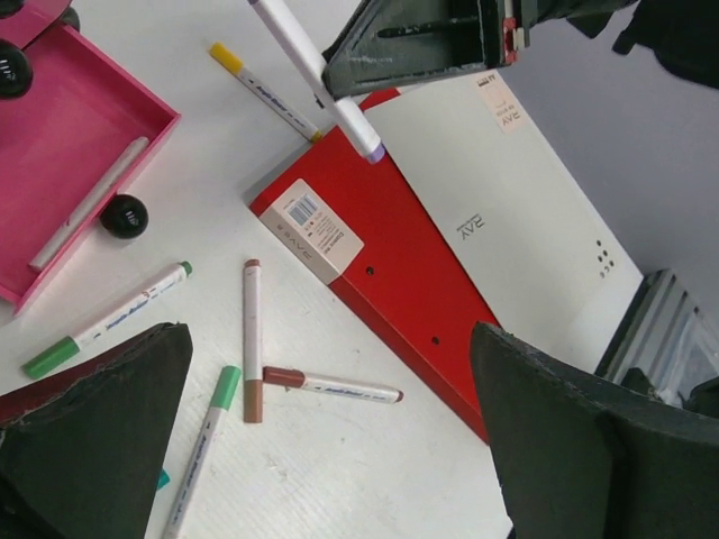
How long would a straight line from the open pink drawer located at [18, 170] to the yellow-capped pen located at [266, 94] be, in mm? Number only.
212
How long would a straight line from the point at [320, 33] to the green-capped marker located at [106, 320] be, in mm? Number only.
364
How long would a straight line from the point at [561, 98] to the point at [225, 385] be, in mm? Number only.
590
